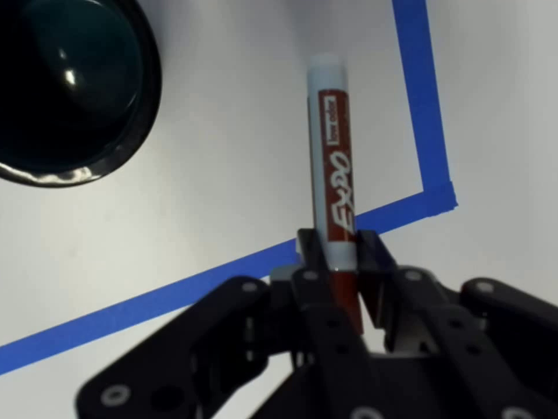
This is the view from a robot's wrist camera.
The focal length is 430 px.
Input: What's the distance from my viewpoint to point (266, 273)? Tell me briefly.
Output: Around 34.5 centimeters.
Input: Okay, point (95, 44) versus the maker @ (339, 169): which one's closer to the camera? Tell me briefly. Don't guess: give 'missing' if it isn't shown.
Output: The maker @ (339, 169).
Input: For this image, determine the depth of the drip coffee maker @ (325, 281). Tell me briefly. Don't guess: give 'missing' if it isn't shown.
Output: missing
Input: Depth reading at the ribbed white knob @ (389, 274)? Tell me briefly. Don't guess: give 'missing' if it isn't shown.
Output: missing
